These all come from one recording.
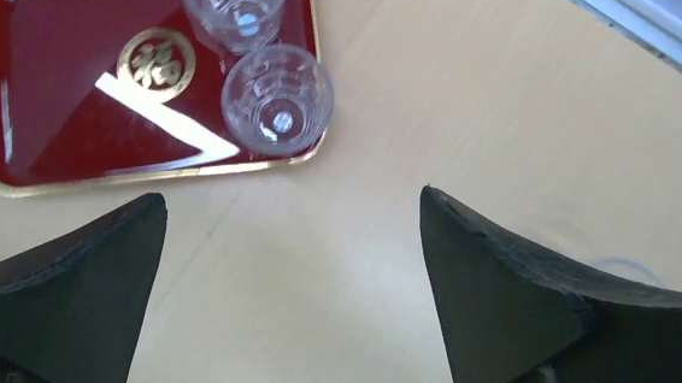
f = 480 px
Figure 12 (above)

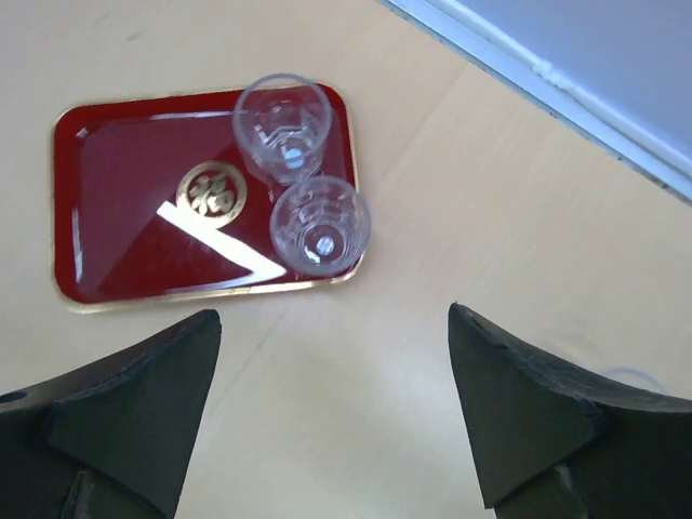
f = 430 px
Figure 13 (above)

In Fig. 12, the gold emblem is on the left.
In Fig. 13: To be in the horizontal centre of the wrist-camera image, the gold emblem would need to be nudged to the right.
